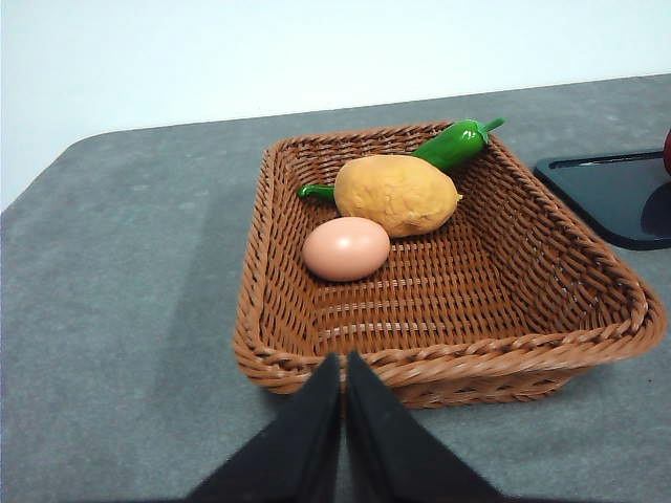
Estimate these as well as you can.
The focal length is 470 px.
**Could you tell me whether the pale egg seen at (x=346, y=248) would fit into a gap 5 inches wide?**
yes

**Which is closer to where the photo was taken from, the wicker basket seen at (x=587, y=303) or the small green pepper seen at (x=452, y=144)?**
wicker basket

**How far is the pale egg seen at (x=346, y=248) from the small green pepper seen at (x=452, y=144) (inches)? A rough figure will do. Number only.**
6

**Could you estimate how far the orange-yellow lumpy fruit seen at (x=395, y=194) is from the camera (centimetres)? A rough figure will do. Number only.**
34

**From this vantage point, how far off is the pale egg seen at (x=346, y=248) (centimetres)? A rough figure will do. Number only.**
31

